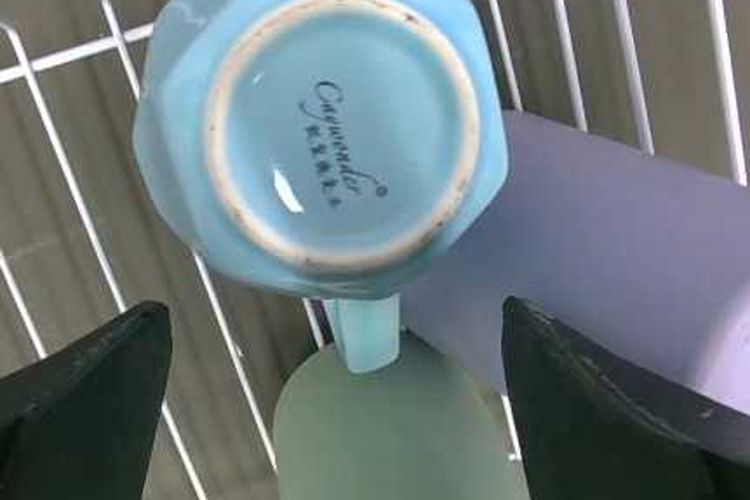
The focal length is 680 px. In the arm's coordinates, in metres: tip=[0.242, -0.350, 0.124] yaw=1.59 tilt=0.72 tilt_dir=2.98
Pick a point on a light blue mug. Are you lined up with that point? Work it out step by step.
Light blue mug: pixel (322, 136)
Spot straight below the gripper: (330, 310)
Gap right in the image: about -0.005 m
Gap up in the image: about 0.039 m
Image right, in the arm's axes = (cos(yaw), sin(yaw)) = (cos(1.59), sin(1.59)) = (-0.019, 1.000)
Image up, in the arm's axes = (-sin(yaw), cos(yaw)) = (-1.000, -0.019)
Move = gap right * image right + gap up * image up = -0.005 * (-0.019, 1.000) + 0.039 * (-1.000, -0.019) = (-0.039, -0.006) m
Goal = tip + move = (0.242, -0.350) + (-0.039, -0.006) = (0.203, -0.356) m
Distance to move = sqrt((-0.039)^2 + (-0.006)^2) = 0.039 m
Lined up (within 0.02 m)? 0.039 >= 0.02, so no
